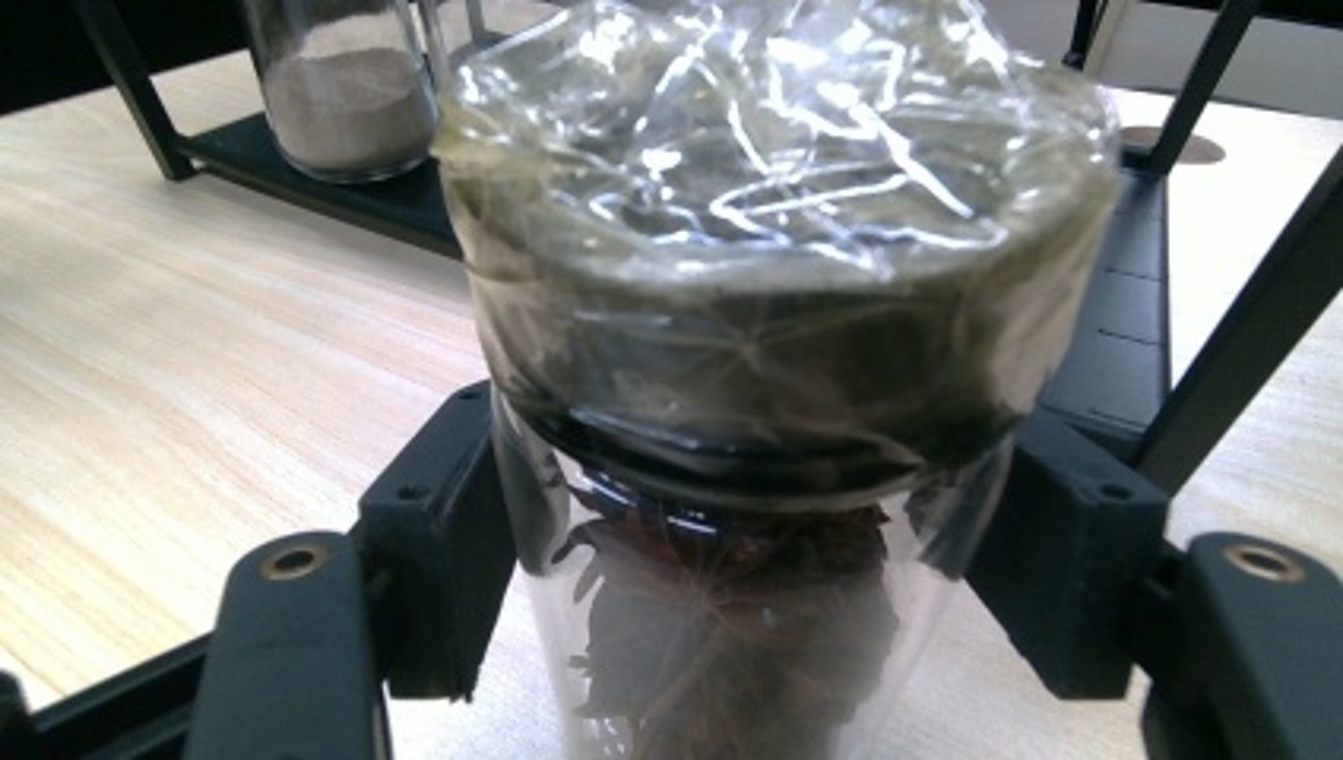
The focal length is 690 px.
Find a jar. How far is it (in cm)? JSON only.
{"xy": [346, 87], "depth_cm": 24.9}
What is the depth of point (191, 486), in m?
0.174
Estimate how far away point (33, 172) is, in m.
0.310
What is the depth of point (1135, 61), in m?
1.370
